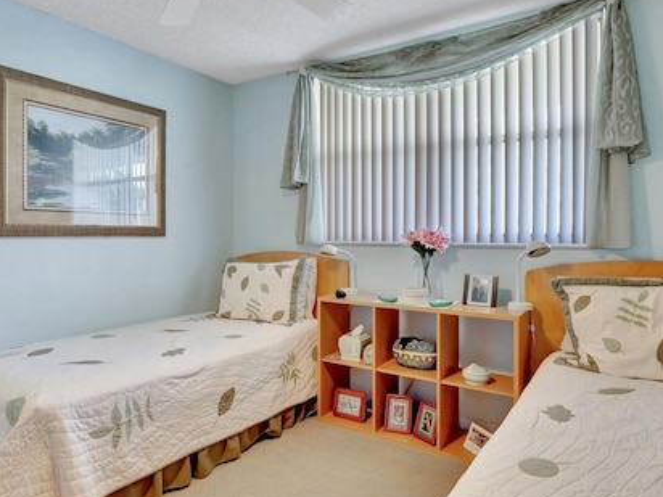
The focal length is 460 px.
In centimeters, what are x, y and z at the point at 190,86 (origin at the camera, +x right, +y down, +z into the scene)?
(-104, -119, 329)

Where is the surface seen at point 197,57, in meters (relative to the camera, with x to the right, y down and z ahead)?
(-0.91, -1.29, 3.04)

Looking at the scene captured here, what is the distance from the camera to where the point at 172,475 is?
203 cm

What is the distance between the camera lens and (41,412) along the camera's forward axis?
154 centimetres

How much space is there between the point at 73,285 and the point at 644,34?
325cm

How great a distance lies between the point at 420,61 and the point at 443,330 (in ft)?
5.13

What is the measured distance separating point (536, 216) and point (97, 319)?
2.59 meters

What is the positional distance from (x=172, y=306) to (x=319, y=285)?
3.43 feet

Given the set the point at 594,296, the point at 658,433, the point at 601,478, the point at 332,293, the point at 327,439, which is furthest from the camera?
the point at 332,293

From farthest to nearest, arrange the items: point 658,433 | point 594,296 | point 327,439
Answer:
1. point 327,439
2. point 594,296
3. point 658,433

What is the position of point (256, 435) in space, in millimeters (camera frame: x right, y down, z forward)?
(-413, 1014, 2484)

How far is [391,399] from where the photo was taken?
8.81 feet

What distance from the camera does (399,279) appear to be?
293 centimetres

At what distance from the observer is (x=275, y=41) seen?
110 inches

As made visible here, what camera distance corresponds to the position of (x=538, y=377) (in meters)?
1.94

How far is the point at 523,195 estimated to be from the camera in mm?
2559

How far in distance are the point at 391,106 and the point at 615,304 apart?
1699 mm

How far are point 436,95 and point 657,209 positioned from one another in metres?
1.29

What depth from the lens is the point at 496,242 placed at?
8.66 ft

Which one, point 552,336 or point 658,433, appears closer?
point 658,433

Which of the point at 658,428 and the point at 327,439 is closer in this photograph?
the point at 658,428

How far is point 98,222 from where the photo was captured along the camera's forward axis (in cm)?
270
